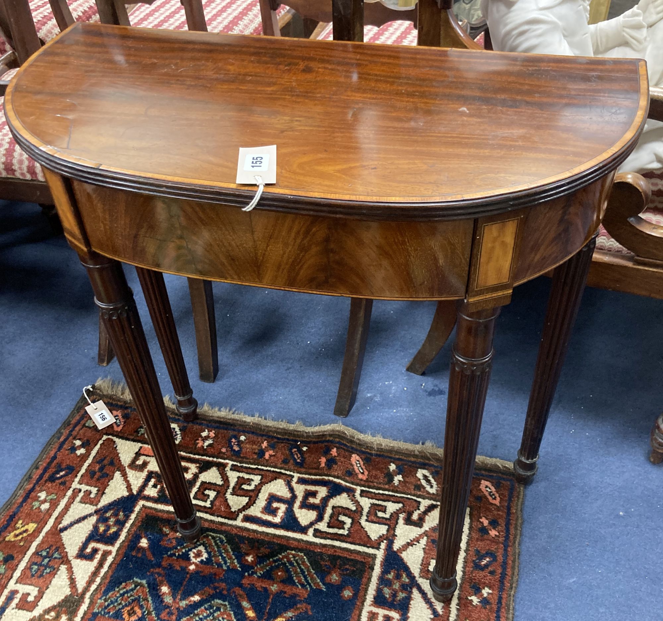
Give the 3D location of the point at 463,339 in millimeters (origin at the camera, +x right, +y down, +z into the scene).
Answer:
(169, 37, 799)

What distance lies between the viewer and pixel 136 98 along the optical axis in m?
0.87

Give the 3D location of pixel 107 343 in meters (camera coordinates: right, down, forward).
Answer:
(-0.58, 0.09, 1.61)

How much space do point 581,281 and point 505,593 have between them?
0.59 metres

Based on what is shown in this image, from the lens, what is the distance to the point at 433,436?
1434 mm

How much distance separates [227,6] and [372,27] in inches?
19.1

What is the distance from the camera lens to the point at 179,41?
1.04 metres

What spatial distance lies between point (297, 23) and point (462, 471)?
1.83m

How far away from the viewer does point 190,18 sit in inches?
52.6

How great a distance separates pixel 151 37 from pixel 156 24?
0.97 metres

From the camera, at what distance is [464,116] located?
0.81m

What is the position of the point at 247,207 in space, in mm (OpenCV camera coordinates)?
(-93, -114, 693)

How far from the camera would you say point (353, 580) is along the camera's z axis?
3.87 ft

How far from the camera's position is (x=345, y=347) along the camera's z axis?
4.98ft

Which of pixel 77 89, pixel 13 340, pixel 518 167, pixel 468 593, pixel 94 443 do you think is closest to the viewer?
pixel 518 167

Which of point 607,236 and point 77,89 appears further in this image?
point 607,236

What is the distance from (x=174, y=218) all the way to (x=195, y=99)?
0.71 feet

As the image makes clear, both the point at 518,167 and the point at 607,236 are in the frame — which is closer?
the point at 518,167

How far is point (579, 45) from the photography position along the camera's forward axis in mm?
1285

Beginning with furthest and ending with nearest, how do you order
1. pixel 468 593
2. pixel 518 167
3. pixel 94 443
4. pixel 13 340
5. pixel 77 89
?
pixel 13 340
pixel 94 443
pixel 468 593
pixel 77 89
pixel 518 167

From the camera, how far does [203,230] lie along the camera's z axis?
758mm

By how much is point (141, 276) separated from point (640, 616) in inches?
43.9
